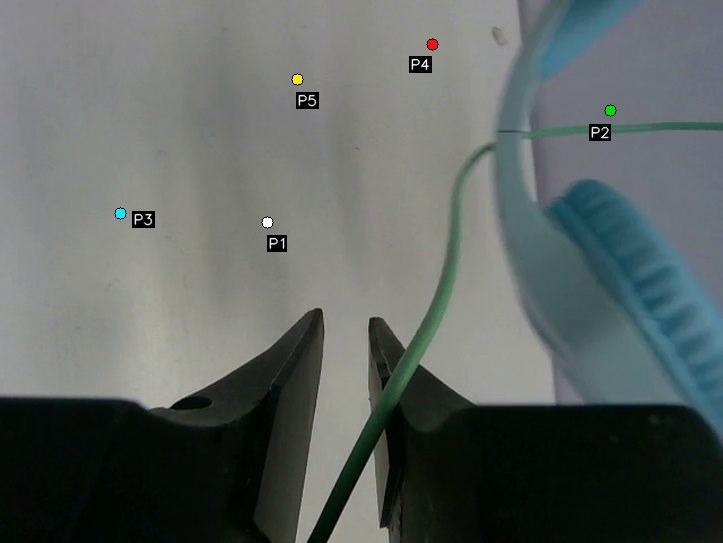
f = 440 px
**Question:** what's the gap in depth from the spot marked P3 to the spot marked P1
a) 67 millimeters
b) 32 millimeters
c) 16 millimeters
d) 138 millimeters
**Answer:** a

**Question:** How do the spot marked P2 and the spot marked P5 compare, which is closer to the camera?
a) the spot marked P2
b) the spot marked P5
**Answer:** b

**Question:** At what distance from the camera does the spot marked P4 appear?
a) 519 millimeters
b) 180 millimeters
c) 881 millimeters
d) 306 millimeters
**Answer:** a

